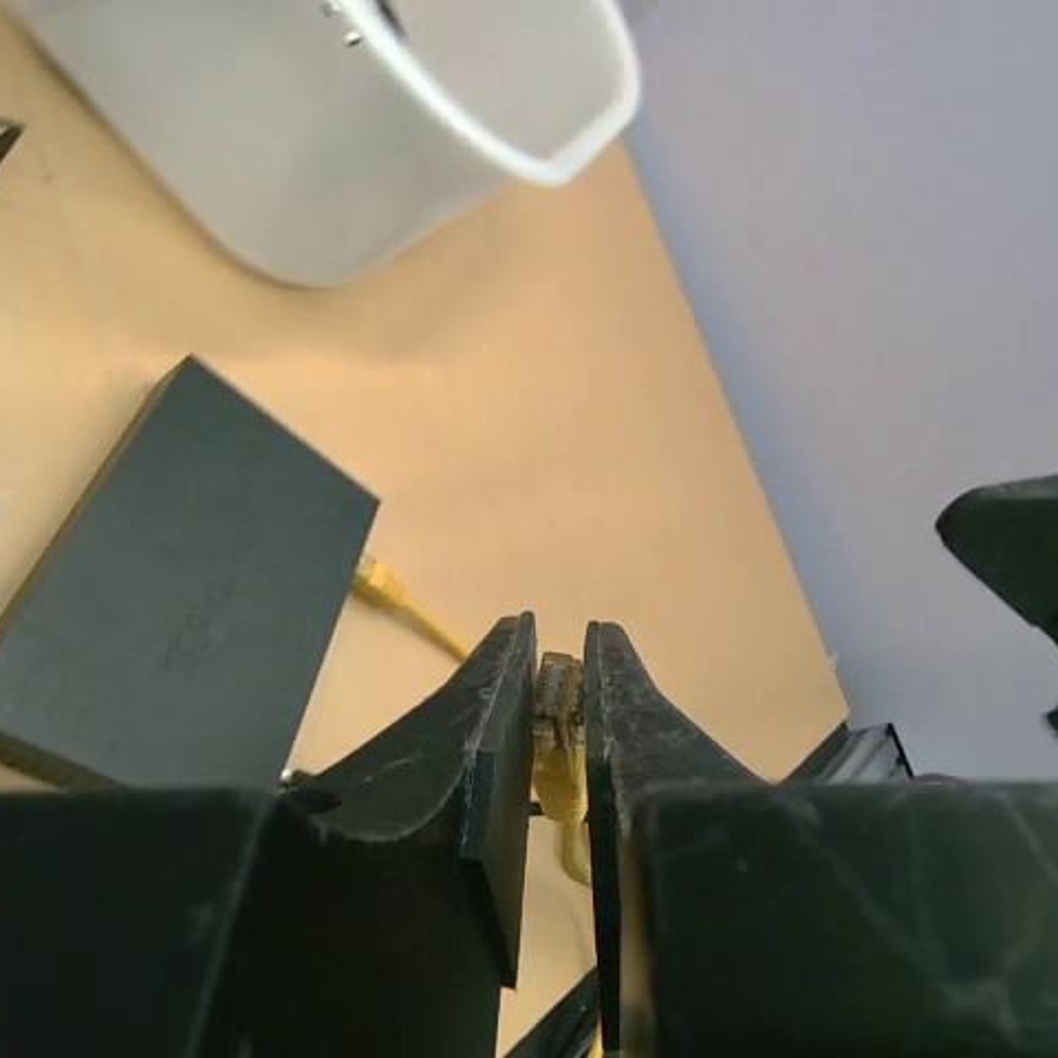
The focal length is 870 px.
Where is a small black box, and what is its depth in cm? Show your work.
Position in the image: (155, 655)
Edges: (55, 540), (304, 708)
Size in pixels = √((304 − 55)² + (708 − 540)²) = 300 px
True size ≈ 9.9 cm
Depth = focal length × true size ÷ size in pixels = 870 × 9.9 ÷ 300 = 28.7 cm
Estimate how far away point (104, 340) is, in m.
0.329
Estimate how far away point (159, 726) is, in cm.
27.1
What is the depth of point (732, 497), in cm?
75.4
